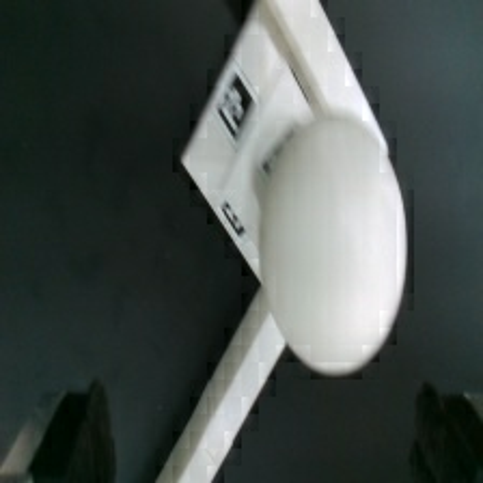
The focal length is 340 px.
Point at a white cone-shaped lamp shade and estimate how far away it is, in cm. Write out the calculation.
Location: (333, 229)
Opposite edges: (261, 246), (404, 246)
Size in pixels = 404 − 261 = 143 px
Real size ≈ 5.8 cm
Distance = focal length × real size / size in pixels = 340 × 5.8 / 143 = 13.8 cm
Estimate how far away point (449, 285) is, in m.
0.318
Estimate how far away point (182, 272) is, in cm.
26.8
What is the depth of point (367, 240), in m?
0.133
